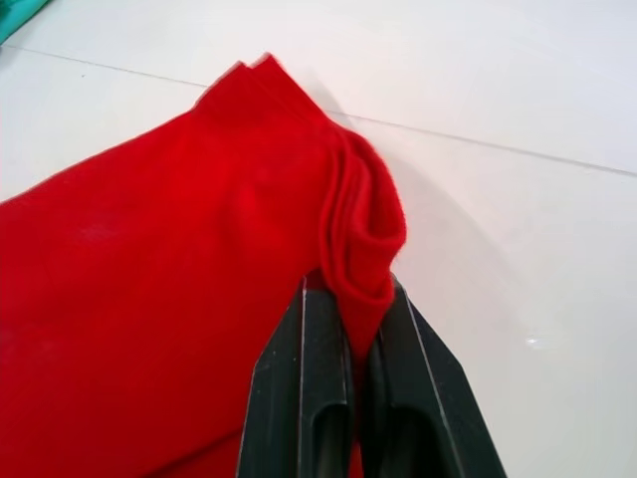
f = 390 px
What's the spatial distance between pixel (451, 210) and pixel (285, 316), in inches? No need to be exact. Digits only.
4
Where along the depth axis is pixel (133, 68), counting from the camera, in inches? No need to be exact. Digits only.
9
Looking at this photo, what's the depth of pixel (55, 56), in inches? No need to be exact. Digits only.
10
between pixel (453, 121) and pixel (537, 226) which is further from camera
pixel (453, 121)
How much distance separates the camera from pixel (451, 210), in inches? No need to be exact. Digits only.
6
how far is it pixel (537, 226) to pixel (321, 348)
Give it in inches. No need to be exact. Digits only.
4
